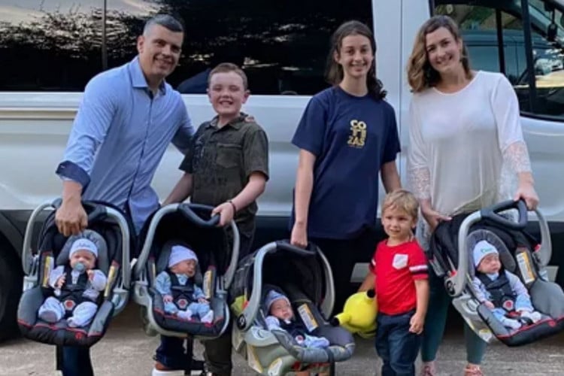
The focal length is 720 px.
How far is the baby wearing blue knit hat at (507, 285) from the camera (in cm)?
309.6
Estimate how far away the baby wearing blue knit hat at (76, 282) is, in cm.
295.7
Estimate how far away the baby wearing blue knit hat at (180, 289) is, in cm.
311.3
